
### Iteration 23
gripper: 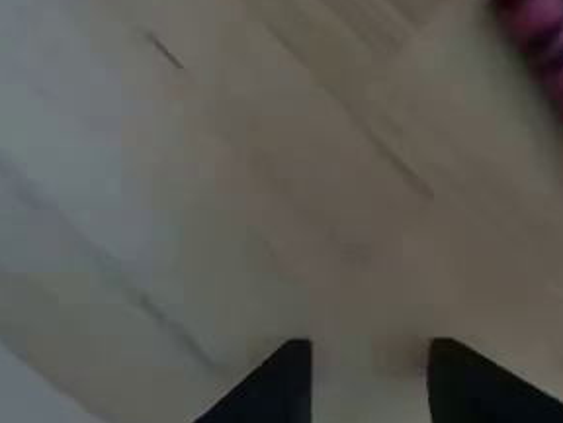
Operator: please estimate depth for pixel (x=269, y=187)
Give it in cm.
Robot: Looks like 10.5 cm.
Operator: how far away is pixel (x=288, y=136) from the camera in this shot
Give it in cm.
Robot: About 10.3 cm.

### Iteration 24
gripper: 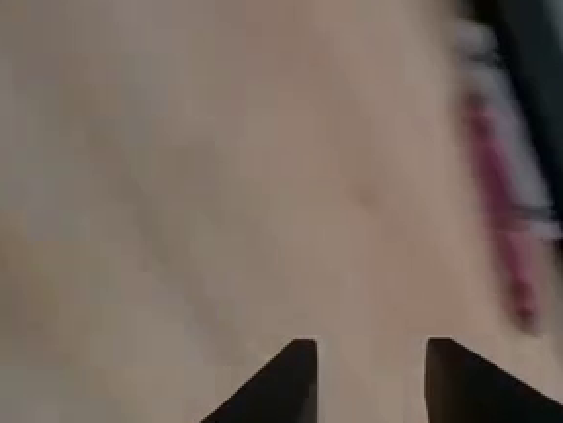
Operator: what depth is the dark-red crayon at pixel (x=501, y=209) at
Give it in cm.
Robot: Its depth is about 22.4 cm.
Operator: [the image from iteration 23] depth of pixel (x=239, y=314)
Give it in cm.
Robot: Its depth is about 10.9 cm.
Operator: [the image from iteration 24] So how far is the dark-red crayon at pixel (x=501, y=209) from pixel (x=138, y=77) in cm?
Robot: Best guess: 13.3 cm.
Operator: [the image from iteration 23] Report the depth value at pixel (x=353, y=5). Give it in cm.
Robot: 9.9 cm or so.
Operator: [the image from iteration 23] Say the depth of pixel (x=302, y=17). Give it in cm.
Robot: About 10.0 cm from the camera.
